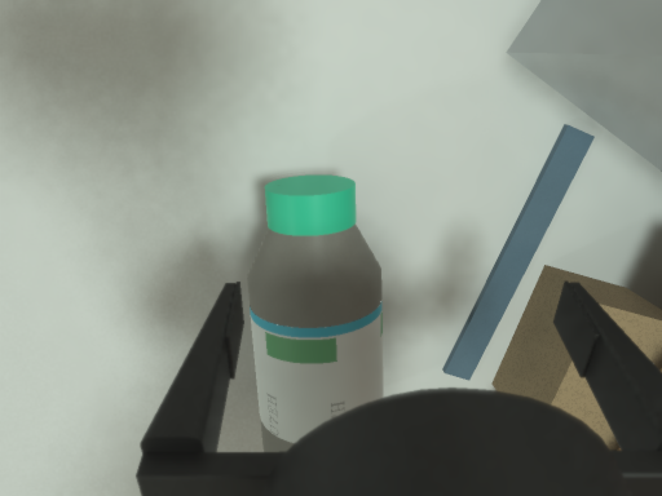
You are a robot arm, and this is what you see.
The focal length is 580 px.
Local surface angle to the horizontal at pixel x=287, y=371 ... 33 deg
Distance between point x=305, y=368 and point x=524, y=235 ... 0.106 m
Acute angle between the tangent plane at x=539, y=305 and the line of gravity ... 0 deg
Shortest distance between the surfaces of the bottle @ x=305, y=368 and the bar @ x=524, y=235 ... 0.036 m
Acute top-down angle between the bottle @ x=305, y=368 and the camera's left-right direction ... 88 deg
